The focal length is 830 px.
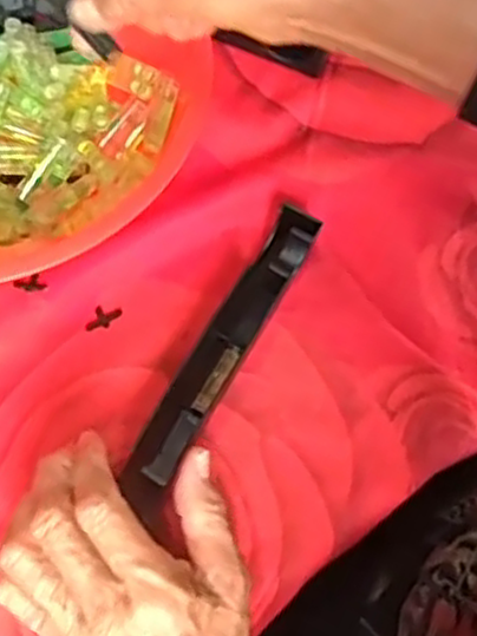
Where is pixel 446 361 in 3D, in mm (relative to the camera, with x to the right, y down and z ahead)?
(113, 23, 460)

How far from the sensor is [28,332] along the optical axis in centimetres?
43.6

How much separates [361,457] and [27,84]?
0.898 ft

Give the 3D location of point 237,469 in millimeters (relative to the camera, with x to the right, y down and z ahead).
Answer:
(-1, 76, 421)

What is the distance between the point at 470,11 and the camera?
344 mm

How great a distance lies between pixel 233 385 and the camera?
43.5 centimetres

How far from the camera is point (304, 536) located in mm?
415

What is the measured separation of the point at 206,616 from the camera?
333 millimetres

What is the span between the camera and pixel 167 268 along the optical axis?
456mm

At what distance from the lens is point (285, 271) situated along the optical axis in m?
0.44

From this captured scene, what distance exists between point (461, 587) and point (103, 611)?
17.1 centimetres

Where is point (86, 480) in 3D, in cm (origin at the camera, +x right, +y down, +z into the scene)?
(-6.1, 6.5, 33.2)

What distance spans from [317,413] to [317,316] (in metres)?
0.05

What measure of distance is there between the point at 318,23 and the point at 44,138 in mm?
180

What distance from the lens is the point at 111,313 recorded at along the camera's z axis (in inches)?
17.48

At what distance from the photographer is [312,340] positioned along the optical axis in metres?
0.45
